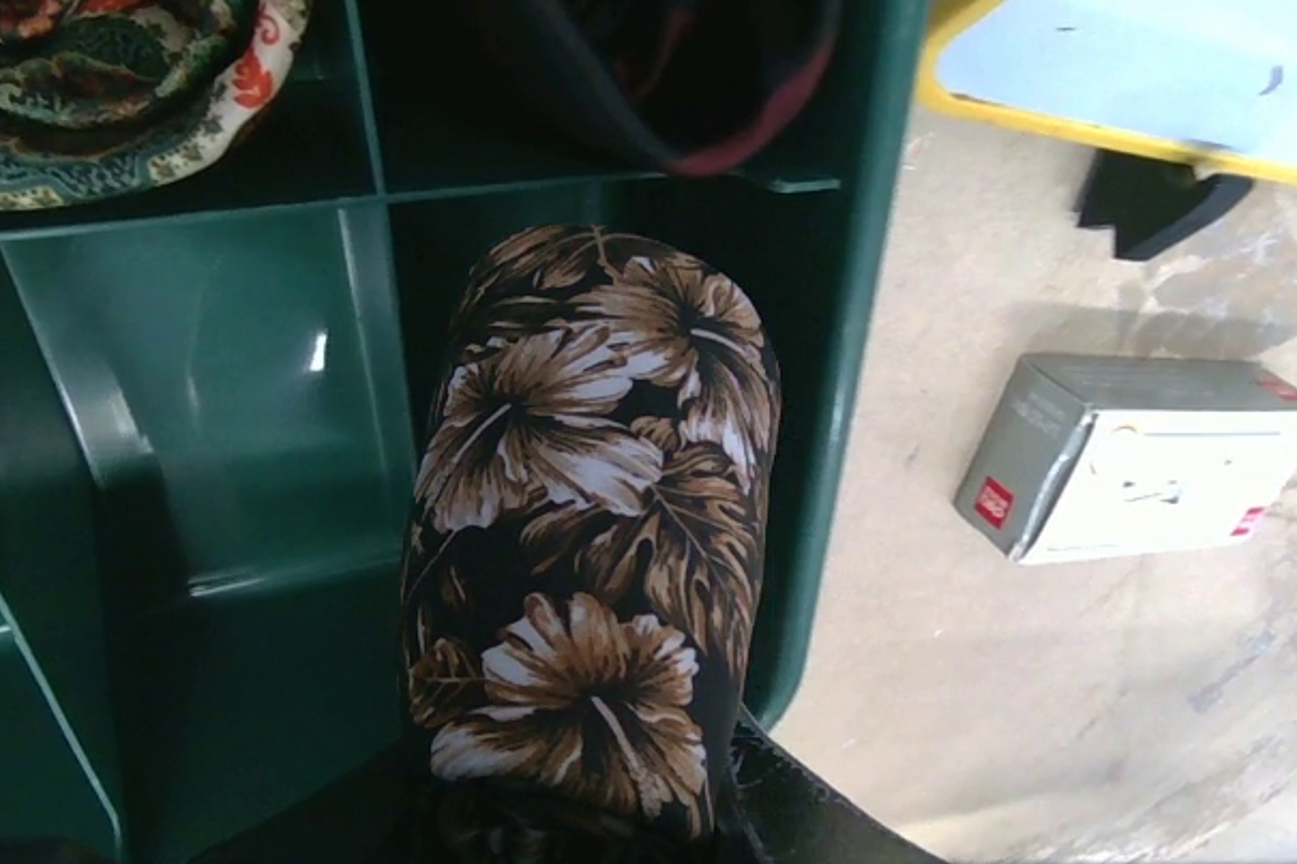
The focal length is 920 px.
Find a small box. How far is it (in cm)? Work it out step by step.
Location: (1145, 449)
Edges: (1138, 552), (1145, 359)
Size in pixels = sqrt((1145 - 1138)^2 + (552 - 359)^2) = 193 px
Physical size ≈ 6.0 cm
Depth = focal length * physical size / size in pixels = 920 * 6.0 / 193 = 28.6 cm
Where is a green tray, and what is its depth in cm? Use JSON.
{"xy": [78, 406], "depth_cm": 17.7}
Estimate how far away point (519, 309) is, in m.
0.10
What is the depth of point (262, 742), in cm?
18.4
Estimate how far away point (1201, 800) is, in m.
0.56
